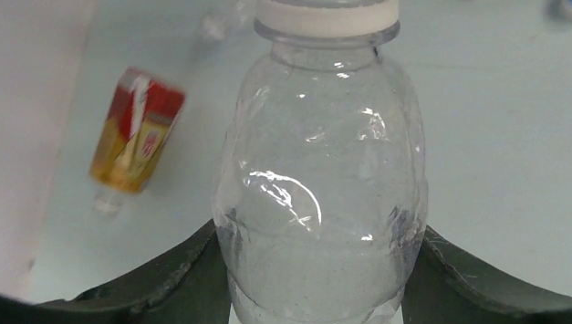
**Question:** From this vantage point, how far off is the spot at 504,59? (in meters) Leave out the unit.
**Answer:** 0.315

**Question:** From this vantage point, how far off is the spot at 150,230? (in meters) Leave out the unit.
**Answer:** 0.504

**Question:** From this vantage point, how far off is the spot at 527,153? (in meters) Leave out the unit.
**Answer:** 0.294

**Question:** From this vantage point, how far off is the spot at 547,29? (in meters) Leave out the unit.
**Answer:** 0.301

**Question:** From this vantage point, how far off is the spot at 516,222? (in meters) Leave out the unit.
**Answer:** 0.290

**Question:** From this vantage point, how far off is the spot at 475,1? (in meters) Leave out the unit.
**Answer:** 0.336

